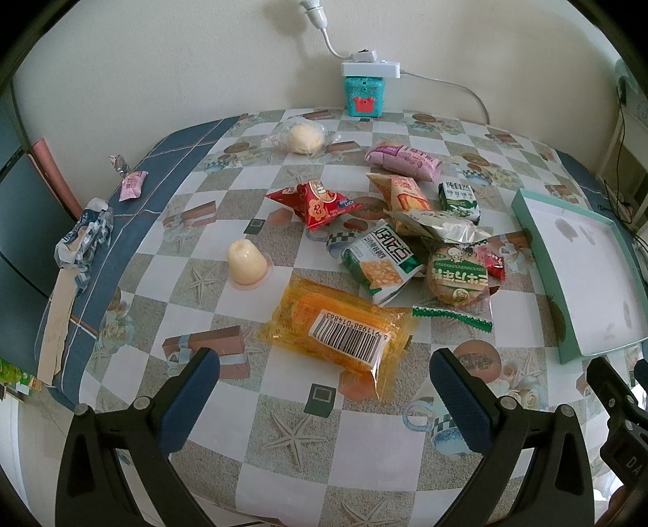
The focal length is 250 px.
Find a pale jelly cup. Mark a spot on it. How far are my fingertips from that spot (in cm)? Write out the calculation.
Where the fingertips would meet: pixel (322, 343), depth: about 13.1 cm
Pale jelly cup: pixel (246, 264), depth: about 22.2 cm
Forward = object depth - fingertip depth = 22.2 - 13.1 = 9.1 cm
Right of the fingertips: about -7.0 cm
Down from the fingertips: about -4.8 cm
Total distance = sqrt(forward^2 + right^2 + down^2) = sqrt(9.1^2 + (-7.0)^2 + (-4.8)^2) = 12.4 cm
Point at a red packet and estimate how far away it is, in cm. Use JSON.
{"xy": [318, 203], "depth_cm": 23.2}
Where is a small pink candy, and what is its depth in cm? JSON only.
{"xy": [133, 185], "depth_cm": 35.9}
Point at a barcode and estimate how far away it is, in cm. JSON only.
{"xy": [344, 330], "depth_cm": 16.3}
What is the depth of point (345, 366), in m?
0.165
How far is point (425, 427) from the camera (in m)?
0.153
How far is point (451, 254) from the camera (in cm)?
18.2
